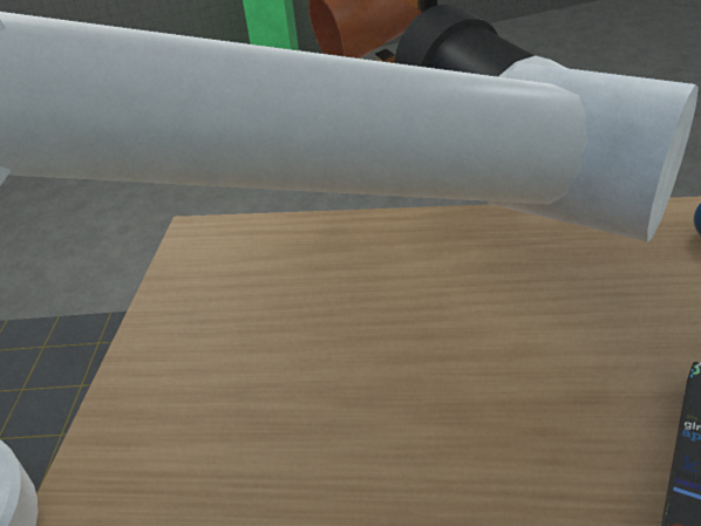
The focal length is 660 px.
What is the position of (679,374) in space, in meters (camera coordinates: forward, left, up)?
(0.449, -0.222, -0.076)

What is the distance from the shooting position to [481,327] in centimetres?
50.0

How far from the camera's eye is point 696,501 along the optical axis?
353mm

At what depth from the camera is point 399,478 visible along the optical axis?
399 millimetres

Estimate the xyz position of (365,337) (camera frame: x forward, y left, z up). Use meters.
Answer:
(0.501, -0.011, -0.058)

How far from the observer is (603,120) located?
397 mm

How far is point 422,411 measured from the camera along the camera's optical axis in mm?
440

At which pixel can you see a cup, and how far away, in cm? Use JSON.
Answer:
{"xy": [356, 18], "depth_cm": 61.1}

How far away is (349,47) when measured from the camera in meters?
0.619

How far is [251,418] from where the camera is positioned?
0.446m

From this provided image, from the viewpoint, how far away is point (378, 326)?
0.511 metres
